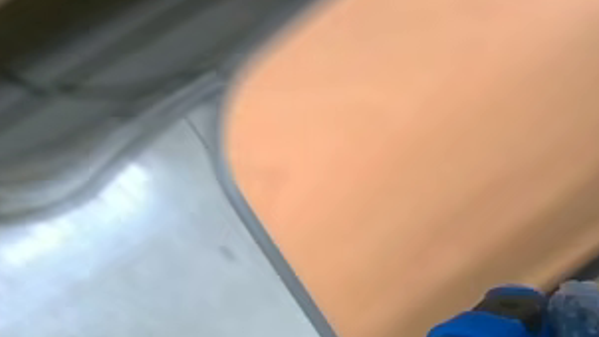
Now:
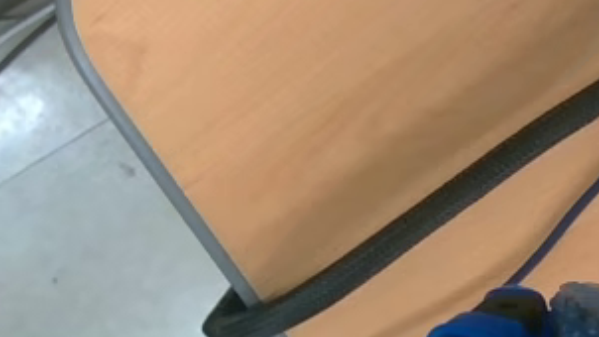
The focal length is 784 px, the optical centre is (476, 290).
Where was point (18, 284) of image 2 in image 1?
out of view
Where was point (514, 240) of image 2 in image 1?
out of view
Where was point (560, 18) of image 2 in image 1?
out of view
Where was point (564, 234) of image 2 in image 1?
out of view
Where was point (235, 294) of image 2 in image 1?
out of view
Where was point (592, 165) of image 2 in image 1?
out of view
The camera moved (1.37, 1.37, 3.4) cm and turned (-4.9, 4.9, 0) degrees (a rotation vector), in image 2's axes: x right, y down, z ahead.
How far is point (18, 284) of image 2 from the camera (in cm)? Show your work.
In image 1: out of view, so can't triangulate
Estimated depth: about 101.6 cm
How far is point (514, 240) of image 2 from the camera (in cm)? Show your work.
In image 1: out of view, so can't triangulate
Estimated depth: about 38.3 cm
